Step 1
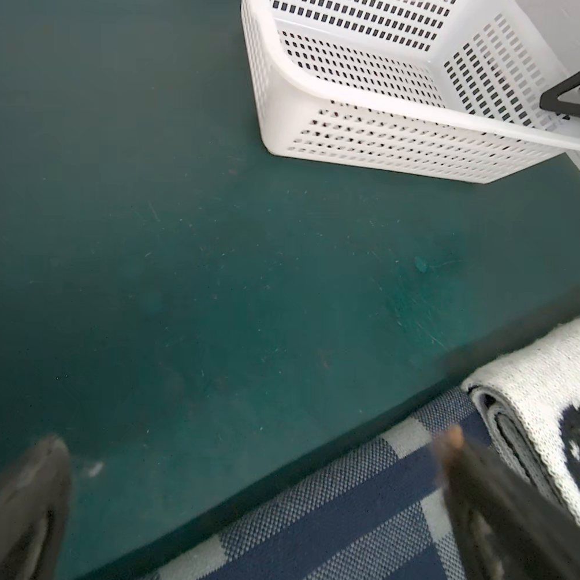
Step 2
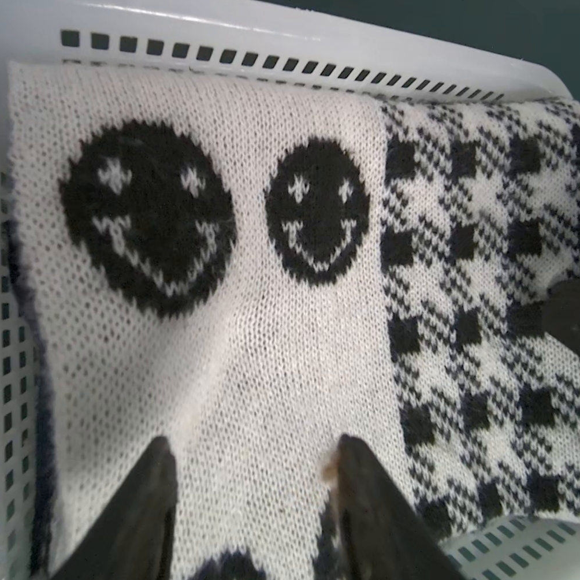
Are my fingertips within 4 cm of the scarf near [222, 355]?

No

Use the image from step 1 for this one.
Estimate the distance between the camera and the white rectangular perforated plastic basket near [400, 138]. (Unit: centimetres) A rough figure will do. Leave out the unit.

33

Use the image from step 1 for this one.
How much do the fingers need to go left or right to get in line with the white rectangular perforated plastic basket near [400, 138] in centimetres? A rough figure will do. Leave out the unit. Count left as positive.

-12

